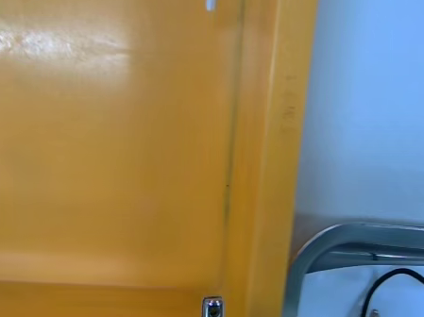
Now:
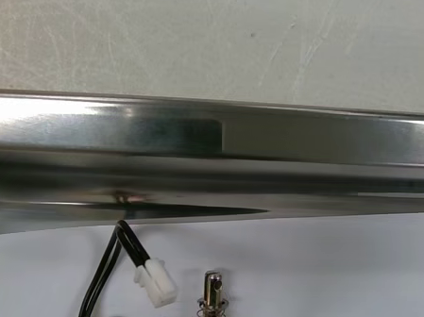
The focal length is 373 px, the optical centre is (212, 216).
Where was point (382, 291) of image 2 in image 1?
out of view
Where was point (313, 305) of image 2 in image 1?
out of view
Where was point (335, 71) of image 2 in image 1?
out of view
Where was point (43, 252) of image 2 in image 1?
[350, 275]
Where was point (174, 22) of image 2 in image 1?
out of view
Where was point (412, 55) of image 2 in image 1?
out of view
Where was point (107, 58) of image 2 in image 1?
[395, 190]
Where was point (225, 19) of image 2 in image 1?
out of view
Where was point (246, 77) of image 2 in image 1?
out of view
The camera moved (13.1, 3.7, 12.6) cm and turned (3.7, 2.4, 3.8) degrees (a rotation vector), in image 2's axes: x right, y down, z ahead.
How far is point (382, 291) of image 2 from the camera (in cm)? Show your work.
Same point in image 1: out of view, so can't triangulate
Depth ≈ 12.7 cm
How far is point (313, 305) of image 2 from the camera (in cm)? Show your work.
Same point in image 1: out of view, so can't triangulate
Depth ≈ 12.5 cm
